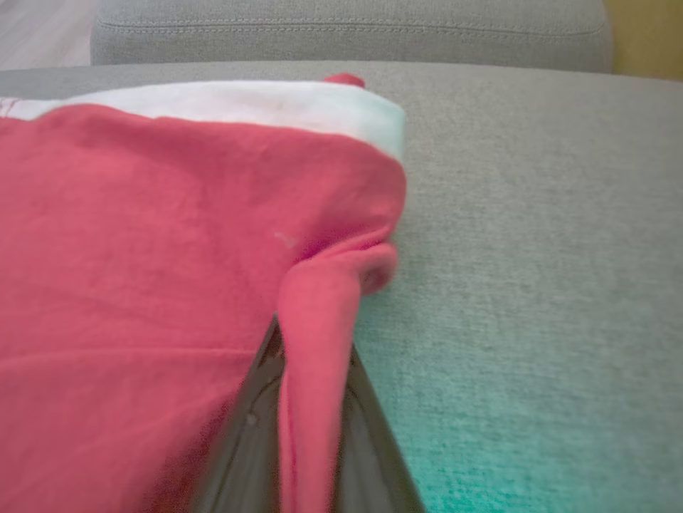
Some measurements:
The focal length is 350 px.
Q: Give me the depth of the spot at column 53, row 110. Report lengths in mm. Return JSON.
A: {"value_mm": 111}
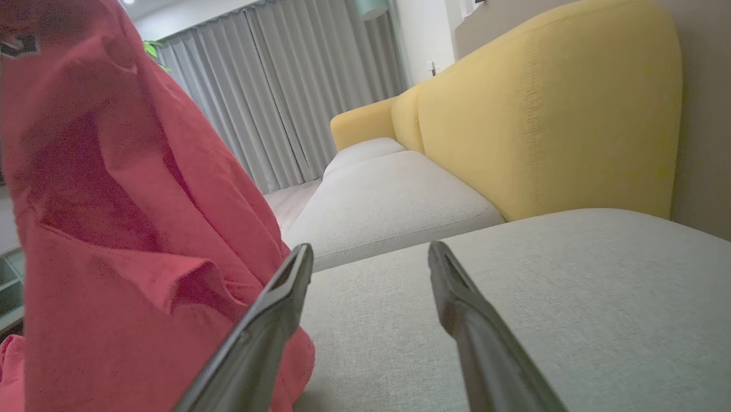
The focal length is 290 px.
Q: Give me the depth of the spot at column 351, row 34. Report lengths in mm. Return JSON.
A: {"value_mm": 3367}
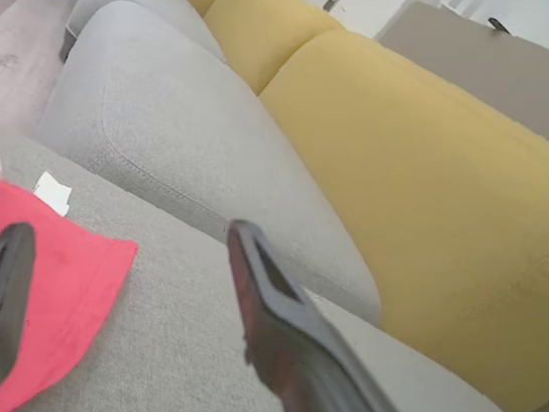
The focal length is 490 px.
Q: Give me the depth of the spot at column 361, row 262. Report lengths in mm. Return JSON.
A: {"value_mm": 906}
